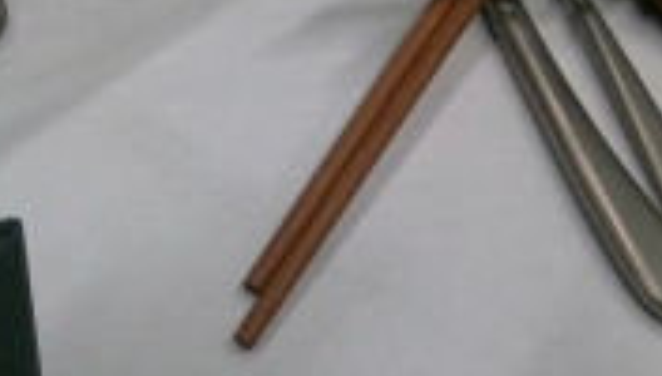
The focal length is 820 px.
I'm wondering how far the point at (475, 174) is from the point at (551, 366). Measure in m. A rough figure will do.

0.05

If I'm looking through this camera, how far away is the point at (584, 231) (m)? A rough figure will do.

0.19

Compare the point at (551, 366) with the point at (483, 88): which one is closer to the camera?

point at (551, 366)

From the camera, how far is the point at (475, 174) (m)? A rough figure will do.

0.20

